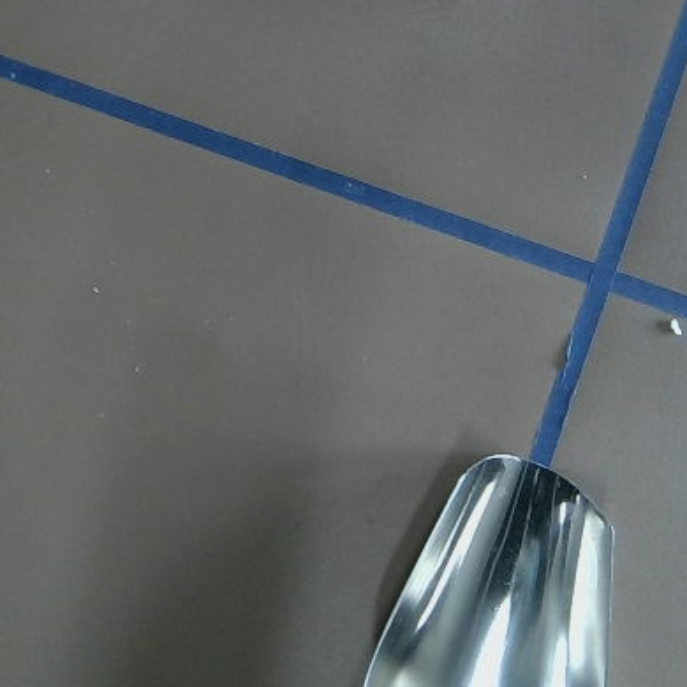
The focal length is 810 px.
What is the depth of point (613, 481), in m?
0.365
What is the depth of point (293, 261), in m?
0.371
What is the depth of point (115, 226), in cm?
37.2
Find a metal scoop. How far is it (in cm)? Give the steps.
Location: (504, 606)
Edge pixels: (413, 571), (610, 571)
Span in the image = 610 − 413 = 197 px
Actual span ≈ 8.7 cm
Distance = focal length × actual span ÷ span in the image = 810 × 8.7 ÷ 197 = 35.8 cm
